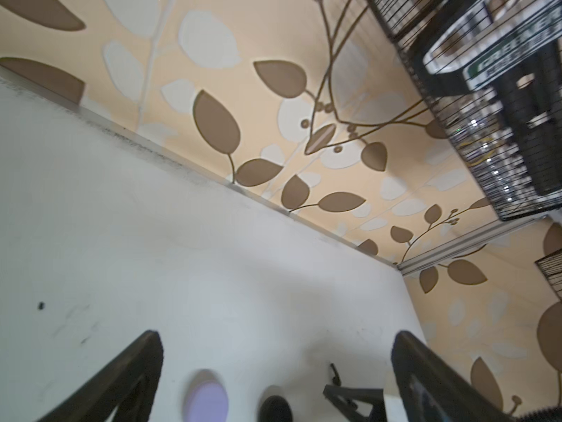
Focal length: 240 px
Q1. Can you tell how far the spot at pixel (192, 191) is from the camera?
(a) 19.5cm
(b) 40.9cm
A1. (b)

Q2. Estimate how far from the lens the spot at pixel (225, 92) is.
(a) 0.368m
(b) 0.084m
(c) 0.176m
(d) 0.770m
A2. (a)

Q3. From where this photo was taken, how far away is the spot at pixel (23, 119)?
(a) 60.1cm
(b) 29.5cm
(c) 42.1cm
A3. (b)

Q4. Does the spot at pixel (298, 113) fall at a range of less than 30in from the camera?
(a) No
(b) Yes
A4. (b)

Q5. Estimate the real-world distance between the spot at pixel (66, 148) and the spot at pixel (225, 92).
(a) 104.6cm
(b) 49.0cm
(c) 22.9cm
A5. (c)

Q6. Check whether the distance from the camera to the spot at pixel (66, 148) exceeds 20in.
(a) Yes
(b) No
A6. (b)

